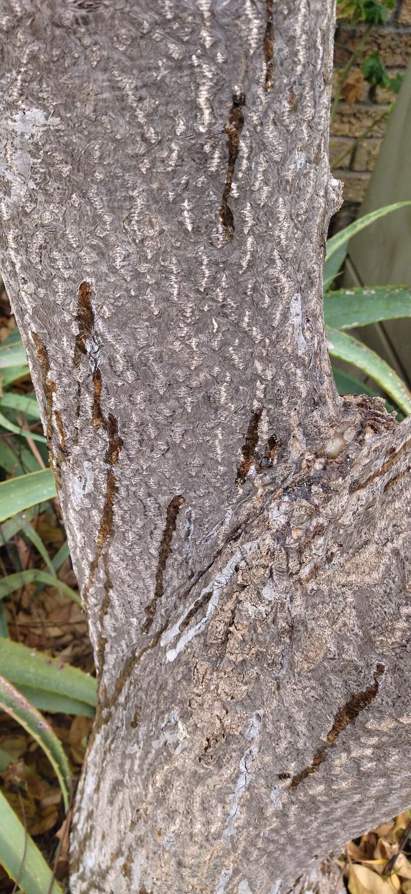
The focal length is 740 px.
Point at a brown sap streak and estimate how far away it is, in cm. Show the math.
Pixel: (87, 349)
Opposite edges: (77, 441), (84, 282)
Apparent size = √((84 − 77)² + (441 − 282)²) = 159 px
True size ≈ 12.5 cm
Depth = focal length × true size ÷ apparent size = 740 × 12.5 ÷ 159 = 58.2 cm
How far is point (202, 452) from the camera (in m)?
0.642
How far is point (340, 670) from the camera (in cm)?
57.5
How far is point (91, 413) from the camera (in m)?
0.626
